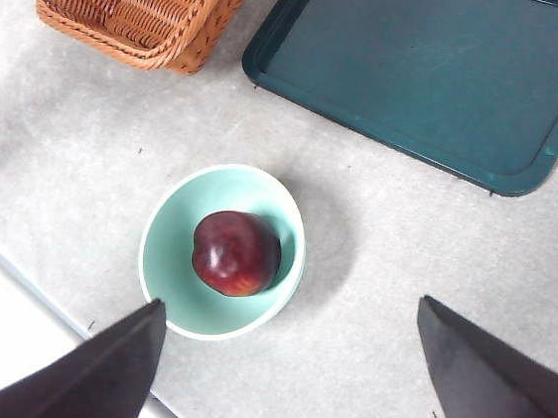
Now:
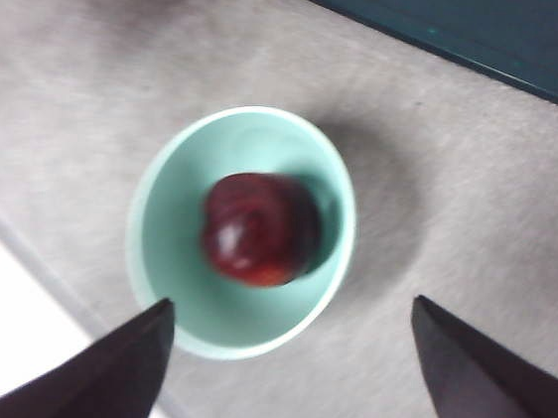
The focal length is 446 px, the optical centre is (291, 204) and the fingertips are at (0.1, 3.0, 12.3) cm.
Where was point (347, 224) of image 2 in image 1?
[300, 249]
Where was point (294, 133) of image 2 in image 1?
[261, 184]
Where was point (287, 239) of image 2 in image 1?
[256, 259]
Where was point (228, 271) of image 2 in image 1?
[213, 280]
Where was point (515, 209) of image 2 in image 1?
[414, 238]
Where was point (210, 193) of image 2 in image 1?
[200, 224]
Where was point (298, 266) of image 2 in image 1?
[264, 279]
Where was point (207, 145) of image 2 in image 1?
[196, 192]
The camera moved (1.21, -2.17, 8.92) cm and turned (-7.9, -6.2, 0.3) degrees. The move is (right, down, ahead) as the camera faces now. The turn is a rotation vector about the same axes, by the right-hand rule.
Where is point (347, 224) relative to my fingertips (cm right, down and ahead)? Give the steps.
In image 1: (300, 249)
Lens distortion: small
Corrected for the turn = (300, 249) rotated by (7.9, 6.2, -0.3) degrees = (349, 187)
Disparity in y = 187 - 224 = -37 px
Pixels from centre = 187 - 204 = -17 px
Depth = (focal length * move down - pixels from centre * move ahead) / disparity = (446 * (-2.17) - (-17) * 8.92) / (-37) = (-967.82 - (-151.64)) / (-37) = -816.18 / (-37) = 22.1 cm
Right of the camera = (x - centre x) * depth / focal length = (347 - 291) * 22.1 / 446 = 2.8 cm
Down from the camera = (y - centre y) * depth / focal length = (224 - 204) * 22.1 / 446 = 1.0 cm
Offset = (right, down, depth) - fingertips = (2.8, 1.0, 22.1) - (0.1, 3.0, 12.3) = (2.7, -2.0, 9.8) cm
Between the fingers? no
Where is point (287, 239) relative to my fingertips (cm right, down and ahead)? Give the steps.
In image 1: (256, 259)
Lens distortion: small
Corrected for the turn = (256, 259) rotated by (7.9, 6.2, -0.3) degrees = (305, 197)
Disparity in y = 197 - 239 = -42 px
Pixels from centre = 197 - 204 = -7 px
Depth = (focal length * move down - pixels from centre * move ahead) / disparity = (446 * (-2.17) - (-7) * 8.92) / (-42) = (-967.82 - (-62.44)) / (-42) = -905.38 / (-42) = 21.6 cm
Right of the camera = (x - centre x) * depth / focal length = (287 - 291) * 21.6 / 446 = -0.2 cm
Down from the camera = (y - centre y) * depth / focal length = (239 - 204) * 21.6 / 446 = 1.7 cm
Offset = (right, down, depth) - fingertips = (-0.2, 1.7, 21.6) - (0.1, 3.0, 12.3) = (-0.3, -1.3, 9.3) cm
Between the fingers? no
